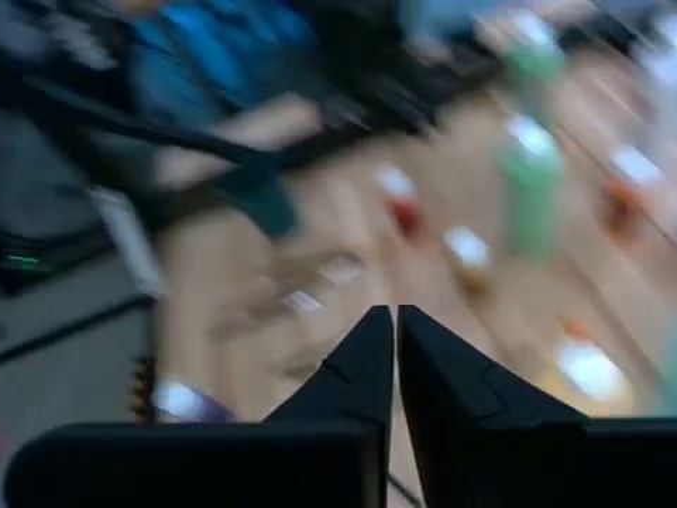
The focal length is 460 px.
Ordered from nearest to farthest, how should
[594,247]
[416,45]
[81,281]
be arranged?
[416,45] < [594,247] < [81,281]

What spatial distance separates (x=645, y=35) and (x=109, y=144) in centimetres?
74.9

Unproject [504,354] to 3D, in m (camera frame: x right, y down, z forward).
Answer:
(0.166, 0.101, 0.450)

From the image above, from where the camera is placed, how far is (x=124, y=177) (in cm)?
63.1

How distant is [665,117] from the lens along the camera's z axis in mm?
440

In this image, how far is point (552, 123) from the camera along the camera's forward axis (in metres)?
0.599

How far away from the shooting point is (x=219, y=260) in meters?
0.647

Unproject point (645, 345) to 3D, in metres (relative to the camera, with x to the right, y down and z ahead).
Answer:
(0.287, 0.085, 0.413)

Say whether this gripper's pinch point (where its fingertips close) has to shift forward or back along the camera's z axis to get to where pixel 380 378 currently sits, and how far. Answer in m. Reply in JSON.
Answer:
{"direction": "back", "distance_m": 0.039}

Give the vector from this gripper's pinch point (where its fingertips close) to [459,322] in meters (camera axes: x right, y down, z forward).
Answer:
(0.114, 0.055, 0.375)

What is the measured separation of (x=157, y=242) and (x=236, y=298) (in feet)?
0.637

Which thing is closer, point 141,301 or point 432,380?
point 432,380

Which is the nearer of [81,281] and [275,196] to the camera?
[275,196]

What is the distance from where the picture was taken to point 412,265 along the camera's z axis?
0.542 m

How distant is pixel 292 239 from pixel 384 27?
29.7cm

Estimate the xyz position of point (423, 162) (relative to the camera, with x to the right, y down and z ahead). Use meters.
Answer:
(0.119, -0.126, 0.631)

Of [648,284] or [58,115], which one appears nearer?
[648,284]

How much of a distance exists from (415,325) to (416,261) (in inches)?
18.02

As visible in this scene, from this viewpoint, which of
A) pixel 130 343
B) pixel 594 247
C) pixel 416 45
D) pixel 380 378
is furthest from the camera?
pixel 130 343

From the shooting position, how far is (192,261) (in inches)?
26.02

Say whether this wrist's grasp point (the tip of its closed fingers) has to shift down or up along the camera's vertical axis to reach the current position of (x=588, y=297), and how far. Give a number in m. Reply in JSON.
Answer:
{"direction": "down", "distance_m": 0.026}

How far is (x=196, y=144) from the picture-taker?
1.978 ft

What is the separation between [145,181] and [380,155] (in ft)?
1.124

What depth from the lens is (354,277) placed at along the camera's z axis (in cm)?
56.0

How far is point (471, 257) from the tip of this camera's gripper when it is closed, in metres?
0.323

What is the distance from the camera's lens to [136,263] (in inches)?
25.42

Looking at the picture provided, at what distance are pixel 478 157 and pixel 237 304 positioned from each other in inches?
14.60
